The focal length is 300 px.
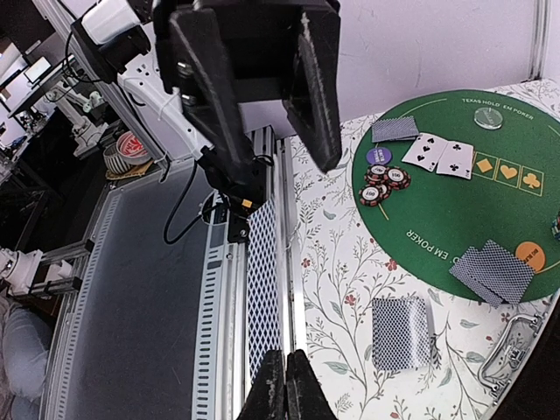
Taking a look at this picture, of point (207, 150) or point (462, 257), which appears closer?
point (462, 257)

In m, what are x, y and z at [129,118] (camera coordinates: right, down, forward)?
(-0.366, -0.216, 0.632)

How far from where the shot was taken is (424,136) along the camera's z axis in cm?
50.6

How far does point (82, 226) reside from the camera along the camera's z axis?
89.96 inches

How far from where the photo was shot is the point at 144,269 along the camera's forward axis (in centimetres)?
55.6

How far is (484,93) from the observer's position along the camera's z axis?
0.53 metres

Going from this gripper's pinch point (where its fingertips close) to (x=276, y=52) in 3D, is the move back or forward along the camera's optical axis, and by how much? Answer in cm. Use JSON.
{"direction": "forward", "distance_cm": 4.6}

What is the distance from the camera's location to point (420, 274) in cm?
36.9

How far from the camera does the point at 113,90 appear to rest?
56.7cm

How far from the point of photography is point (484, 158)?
43.3 cm

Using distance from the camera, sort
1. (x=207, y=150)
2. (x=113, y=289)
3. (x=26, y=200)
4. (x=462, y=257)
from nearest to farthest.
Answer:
1. (x=462, y=257)
2. (x=207, y=150)
3. (x=113, y=289)
4. (x=26, y=200)

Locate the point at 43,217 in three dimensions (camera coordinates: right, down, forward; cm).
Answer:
(-270.6, 10.2, 264.4)

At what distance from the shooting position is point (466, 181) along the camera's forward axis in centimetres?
42.3

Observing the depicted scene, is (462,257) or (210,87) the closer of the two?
(210,87)

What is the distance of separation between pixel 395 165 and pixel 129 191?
2.251 feet

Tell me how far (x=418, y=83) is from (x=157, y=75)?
1.832 feet

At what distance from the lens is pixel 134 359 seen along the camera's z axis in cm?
43.3

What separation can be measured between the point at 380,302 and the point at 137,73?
474 mm

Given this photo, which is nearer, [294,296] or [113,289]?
[294,296]

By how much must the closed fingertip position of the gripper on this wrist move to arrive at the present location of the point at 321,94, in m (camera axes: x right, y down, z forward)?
(0.016, -0.101, 0.027)

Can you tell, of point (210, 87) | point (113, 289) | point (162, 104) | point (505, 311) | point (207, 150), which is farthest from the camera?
point (113, 289)

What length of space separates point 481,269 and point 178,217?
568 mm

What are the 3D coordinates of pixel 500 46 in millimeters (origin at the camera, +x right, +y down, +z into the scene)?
(525, -386, 505)

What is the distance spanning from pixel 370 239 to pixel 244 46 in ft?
1.18

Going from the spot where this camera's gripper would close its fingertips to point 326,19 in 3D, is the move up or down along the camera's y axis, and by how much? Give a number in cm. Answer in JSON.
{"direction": "up", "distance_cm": 14.8}

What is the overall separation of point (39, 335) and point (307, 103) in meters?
0.91

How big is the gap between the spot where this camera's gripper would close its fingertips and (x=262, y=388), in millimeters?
26
